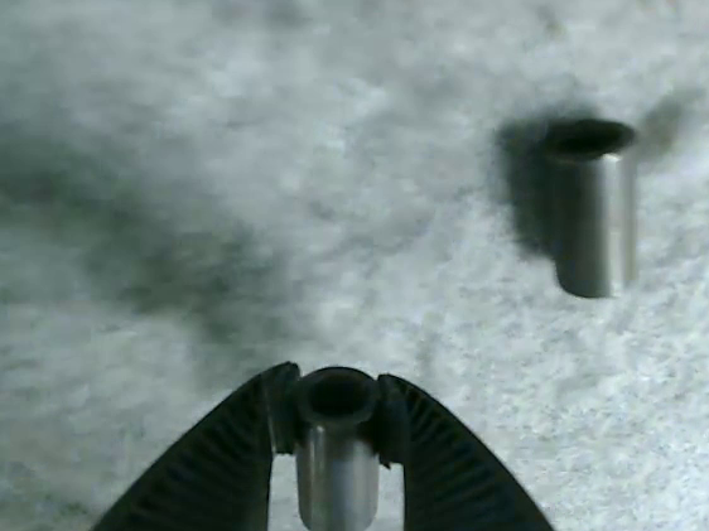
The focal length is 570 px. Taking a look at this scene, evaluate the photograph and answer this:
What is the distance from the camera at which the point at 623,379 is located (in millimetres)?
158

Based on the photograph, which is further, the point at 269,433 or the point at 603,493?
the point at 603,493

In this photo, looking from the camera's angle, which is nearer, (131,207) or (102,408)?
(131,207)

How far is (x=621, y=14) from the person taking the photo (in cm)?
10.5

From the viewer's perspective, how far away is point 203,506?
0.084 m

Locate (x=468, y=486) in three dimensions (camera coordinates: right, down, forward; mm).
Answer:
(18, 35, 90)

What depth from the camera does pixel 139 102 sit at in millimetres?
109

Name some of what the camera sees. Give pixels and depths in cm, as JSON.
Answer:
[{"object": "dark metal sleeve", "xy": [334, 477], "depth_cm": 11.3}]

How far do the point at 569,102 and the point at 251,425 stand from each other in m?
0.088

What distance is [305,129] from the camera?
114 mm

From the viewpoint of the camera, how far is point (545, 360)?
0.153 metres

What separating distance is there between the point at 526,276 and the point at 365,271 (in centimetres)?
3.9

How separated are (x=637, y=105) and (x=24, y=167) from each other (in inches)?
4.84

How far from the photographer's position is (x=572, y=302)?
0.143 meters

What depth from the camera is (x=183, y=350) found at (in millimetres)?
144

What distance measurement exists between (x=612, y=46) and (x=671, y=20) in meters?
0.011

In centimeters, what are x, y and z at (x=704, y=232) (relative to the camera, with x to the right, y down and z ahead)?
(8.2, -0.8, 13.2)

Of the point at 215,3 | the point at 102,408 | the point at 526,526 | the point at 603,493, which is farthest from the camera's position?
the point at 603,493
